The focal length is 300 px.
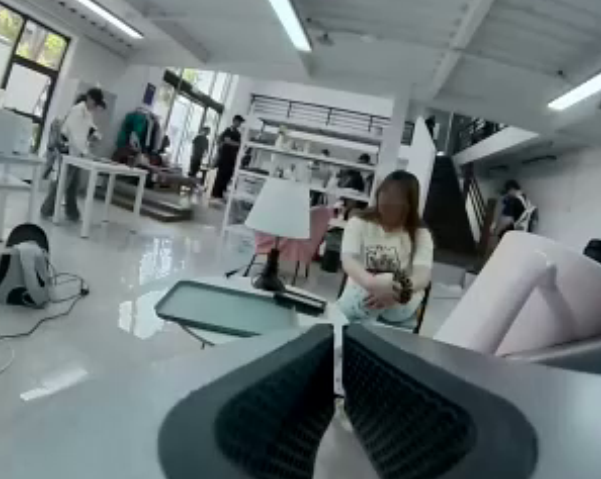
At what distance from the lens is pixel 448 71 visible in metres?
3.033

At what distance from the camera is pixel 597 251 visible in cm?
348.9

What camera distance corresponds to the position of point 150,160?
5.256m

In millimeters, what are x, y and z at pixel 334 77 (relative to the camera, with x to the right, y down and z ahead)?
(488, -2440, 4178)

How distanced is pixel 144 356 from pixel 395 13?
3.399 metres

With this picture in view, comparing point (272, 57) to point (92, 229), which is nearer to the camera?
point (92, 229)

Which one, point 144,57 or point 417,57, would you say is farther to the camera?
point 144,57

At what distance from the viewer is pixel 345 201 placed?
430.7 centimetres

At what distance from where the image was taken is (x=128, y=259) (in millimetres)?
2687

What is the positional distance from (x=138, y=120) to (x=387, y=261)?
211.98 inches

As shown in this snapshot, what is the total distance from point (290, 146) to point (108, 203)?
8.082ft

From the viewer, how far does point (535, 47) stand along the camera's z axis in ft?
7.030

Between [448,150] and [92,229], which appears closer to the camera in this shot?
[92,229]

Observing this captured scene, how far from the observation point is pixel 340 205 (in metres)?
4.305

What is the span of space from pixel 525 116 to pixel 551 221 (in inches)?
92.24

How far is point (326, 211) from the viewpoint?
291.6 centimetres

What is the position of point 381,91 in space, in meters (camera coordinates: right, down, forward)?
(1.183, -2.174, 4.062)

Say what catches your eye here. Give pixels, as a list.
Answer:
- cup (559, 296)
